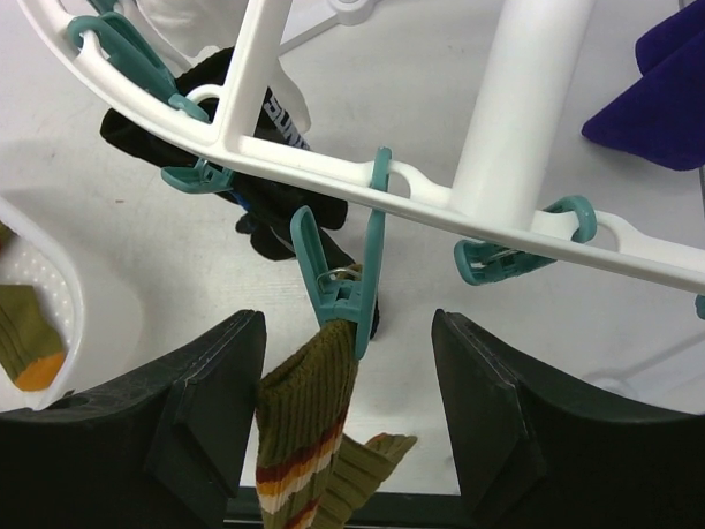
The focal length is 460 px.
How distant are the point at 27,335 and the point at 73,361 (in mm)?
199

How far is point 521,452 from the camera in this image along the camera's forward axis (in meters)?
0.079

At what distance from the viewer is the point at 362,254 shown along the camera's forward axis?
0.545m

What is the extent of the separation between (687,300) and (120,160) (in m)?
0.711

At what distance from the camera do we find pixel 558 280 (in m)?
0.517

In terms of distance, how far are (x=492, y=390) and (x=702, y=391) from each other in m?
0.533

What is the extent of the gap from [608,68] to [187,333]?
23.93 inches

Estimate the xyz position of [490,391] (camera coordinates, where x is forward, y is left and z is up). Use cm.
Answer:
(9.5, -2.9, -2.6)

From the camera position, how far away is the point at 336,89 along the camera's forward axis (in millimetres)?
577

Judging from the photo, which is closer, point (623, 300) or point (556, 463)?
point (556, 463)

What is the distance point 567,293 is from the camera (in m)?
0.514

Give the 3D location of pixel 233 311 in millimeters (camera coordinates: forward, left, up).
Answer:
(554, 146, -58)

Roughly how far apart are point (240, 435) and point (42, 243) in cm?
40.9

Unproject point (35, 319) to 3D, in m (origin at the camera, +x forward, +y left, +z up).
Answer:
(0.563, 0.400, -0.070)

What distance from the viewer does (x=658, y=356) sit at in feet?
1.605

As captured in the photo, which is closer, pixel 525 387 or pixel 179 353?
pixel 525 387

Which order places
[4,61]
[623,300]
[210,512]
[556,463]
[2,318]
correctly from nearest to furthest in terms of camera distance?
[556,463], [210,512], [623,300], [2,318], [4,61]

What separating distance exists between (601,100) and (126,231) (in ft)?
2.020

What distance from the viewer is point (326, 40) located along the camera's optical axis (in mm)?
586

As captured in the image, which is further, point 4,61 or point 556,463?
point 4,61

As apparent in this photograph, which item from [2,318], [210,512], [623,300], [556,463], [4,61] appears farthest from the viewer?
[4,61]

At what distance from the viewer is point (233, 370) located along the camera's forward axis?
0.385 ft

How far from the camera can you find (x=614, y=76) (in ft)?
1.776
